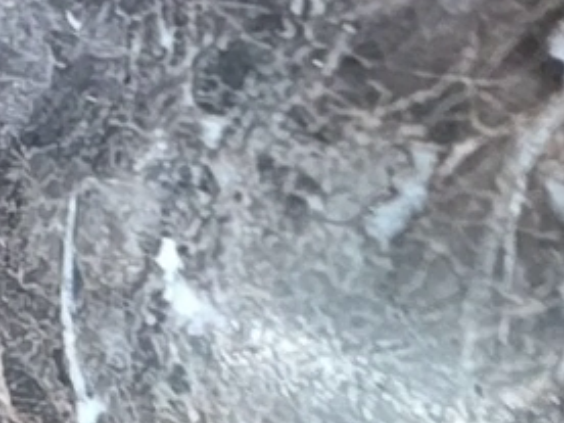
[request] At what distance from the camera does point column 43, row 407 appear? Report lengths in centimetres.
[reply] 15.8 cm
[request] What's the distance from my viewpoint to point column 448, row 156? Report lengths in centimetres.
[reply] 9.1 cm
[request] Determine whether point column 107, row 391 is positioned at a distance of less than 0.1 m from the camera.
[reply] no
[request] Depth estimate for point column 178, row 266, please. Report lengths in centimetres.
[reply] 12.4 cm
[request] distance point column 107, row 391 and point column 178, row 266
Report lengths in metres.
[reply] 0.037 m
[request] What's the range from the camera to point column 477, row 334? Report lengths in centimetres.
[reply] 9.0 cm
